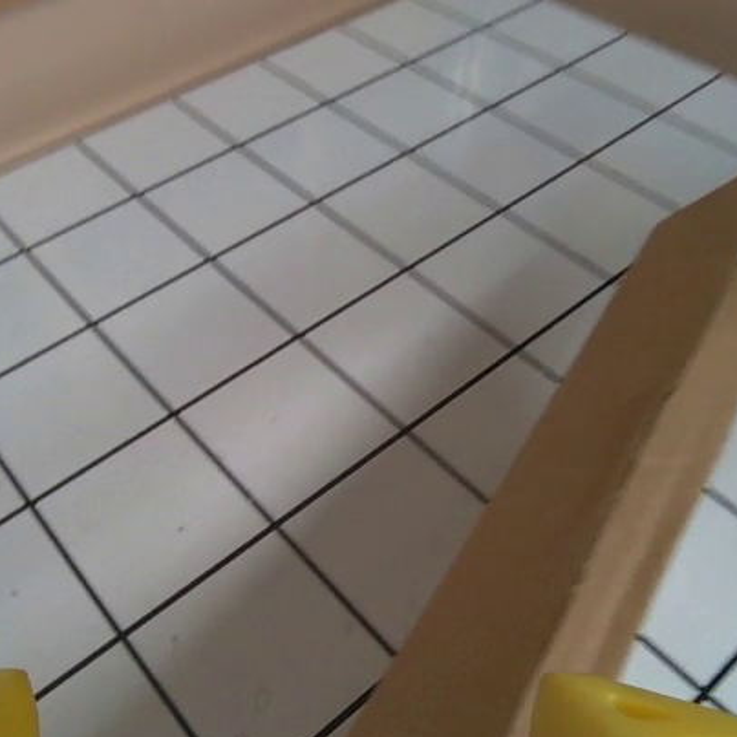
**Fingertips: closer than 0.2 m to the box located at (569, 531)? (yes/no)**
Yes

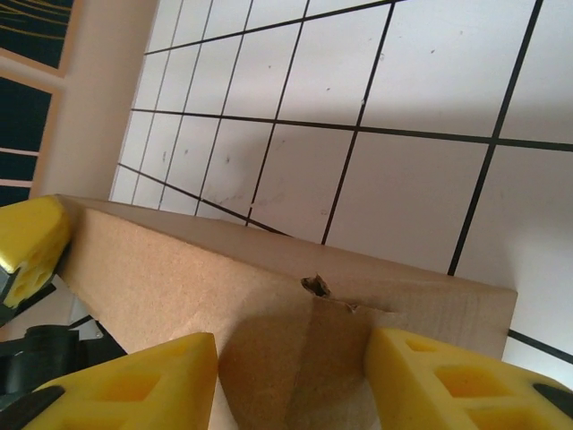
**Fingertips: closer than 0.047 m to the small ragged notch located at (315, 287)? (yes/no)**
Yes

